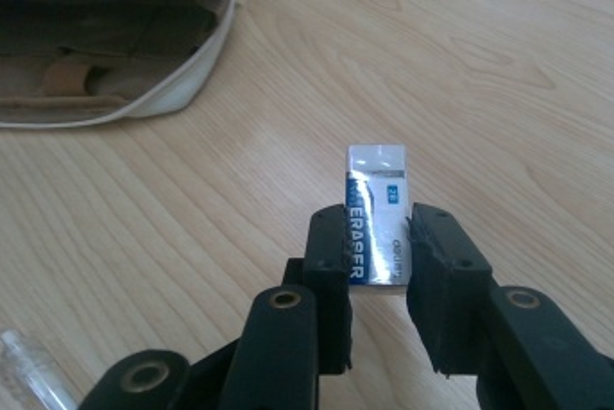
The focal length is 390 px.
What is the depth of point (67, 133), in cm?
20.6
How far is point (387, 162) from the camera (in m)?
0.101
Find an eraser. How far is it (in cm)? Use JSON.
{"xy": [378, 215], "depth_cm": 9.6}
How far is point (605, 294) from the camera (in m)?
0.142
